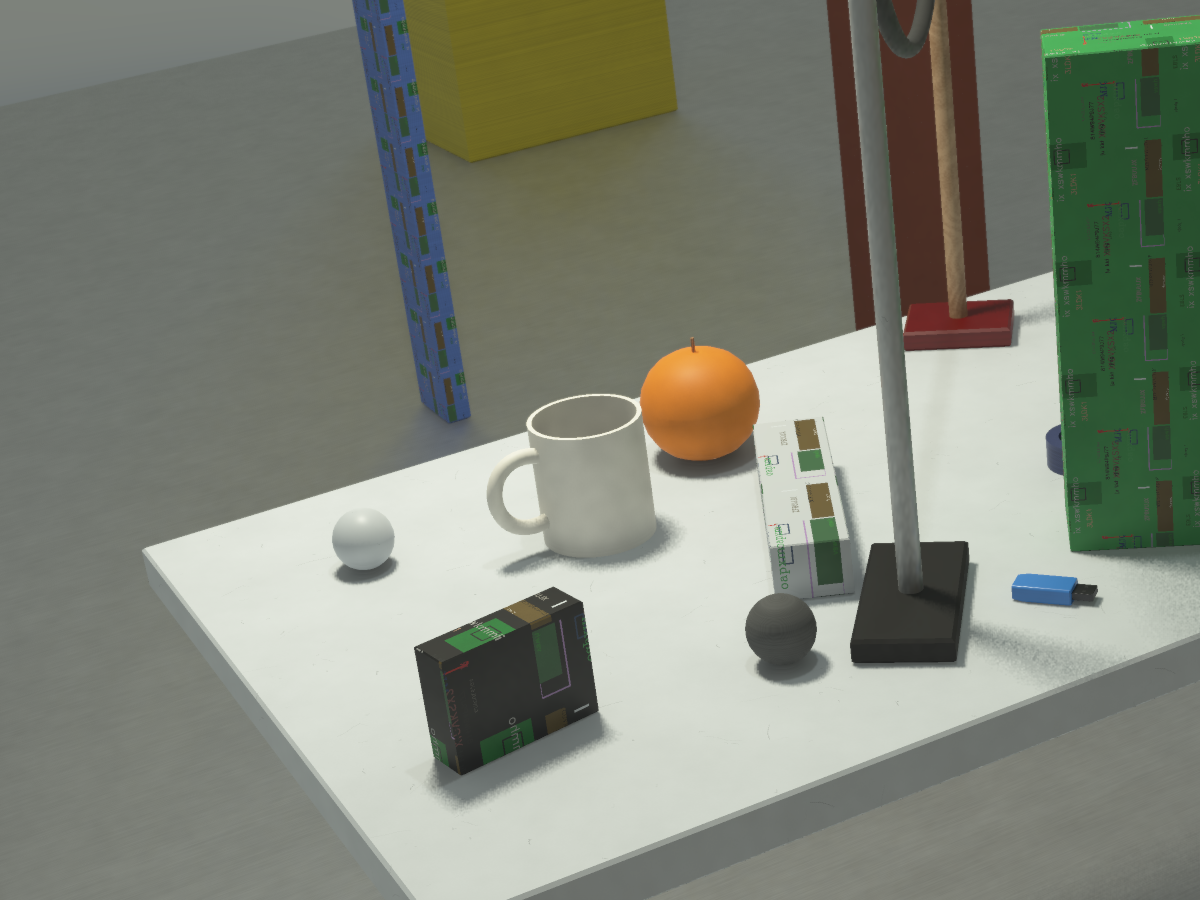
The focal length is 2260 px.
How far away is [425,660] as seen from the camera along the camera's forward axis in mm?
1180

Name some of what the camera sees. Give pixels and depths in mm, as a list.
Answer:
- plug (1051, 589): 1278 mm
- ball (363, 538): 1417 mm

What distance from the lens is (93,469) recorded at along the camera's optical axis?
10.772 feet

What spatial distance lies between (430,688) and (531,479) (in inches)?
14.58

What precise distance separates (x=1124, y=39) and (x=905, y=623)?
34.2cm

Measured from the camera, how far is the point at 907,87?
9.096 feet

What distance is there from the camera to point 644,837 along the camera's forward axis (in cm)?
111.6

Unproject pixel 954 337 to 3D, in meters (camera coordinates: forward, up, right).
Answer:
(1.653, 0.082, 0.260)

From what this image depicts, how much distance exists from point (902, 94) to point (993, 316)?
1.174 meters

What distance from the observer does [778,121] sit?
4529mm

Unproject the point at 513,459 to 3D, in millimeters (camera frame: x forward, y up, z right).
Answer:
(1397, -6, -54)

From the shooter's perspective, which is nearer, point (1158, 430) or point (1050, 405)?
point (1158, 430)

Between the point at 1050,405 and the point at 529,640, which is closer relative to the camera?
the point at 529,640

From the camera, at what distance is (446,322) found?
3212 mm

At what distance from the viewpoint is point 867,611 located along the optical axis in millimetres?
1271

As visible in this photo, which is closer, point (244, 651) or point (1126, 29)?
point (1126, 29)

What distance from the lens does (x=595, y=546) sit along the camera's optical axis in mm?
1411

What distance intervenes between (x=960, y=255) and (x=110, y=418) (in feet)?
6.826
